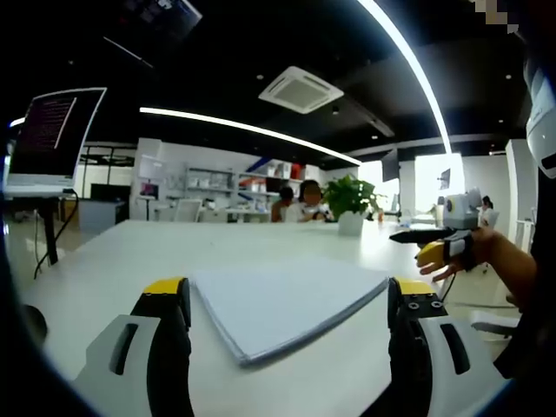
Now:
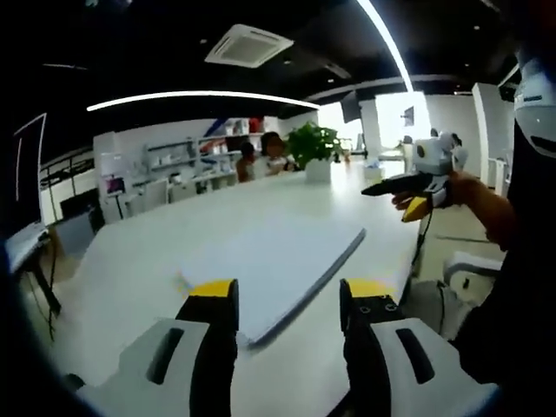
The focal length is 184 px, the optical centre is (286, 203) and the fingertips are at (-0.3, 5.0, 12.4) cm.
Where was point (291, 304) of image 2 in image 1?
[295, 335]
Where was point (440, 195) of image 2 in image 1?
[458, 245]
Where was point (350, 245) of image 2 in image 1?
[372, 291]
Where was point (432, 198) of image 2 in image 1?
[449, 246]
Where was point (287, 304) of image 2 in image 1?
[291, 335]
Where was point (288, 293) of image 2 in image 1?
[295, 325]
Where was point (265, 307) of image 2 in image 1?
[270, 331]
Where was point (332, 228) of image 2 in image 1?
[356, 273]
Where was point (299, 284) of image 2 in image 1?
[311, 318]
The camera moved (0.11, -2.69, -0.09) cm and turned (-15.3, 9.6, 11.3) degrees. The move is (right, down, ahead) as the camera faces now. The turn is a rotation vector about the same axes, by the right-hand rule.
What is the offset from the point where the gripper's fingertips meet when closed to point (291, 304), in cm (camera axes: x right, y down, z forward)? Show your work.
Match in image 1: (295, 335)
Lens distortion: too large to triangulate
Depth by eye ≈ 18.0 cm
Right of the camera ≈ 0.5 cm
Down from the camera ≈ 11.1 cm
From the fingertips = (right, down, depth) − fingertips = (0.5, 11.1, 18.0) − (-0.3, 5.0, 12.4) = (0.8, 6.1, 5.6) cm
If I closed now, would that point be between the fingertips? no
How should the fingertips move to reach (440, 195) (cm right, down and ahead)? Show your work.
Match in image 1: (458, 245)
Lens distortion: too large to triangulate
Depth by eye ≈ 21.1 cm
Right of the camera ≈ 23.6 cm
Down from the camera ≈ -1.1 cm
From the fingertips = (right, down, depth) − fingertips = (23.6, -1.1, 21.1) − (-0.3, 5.0, 12.4) = (23.9, -6.1, 8.7) cm
If I closed now, would that point be between the fingertips? no
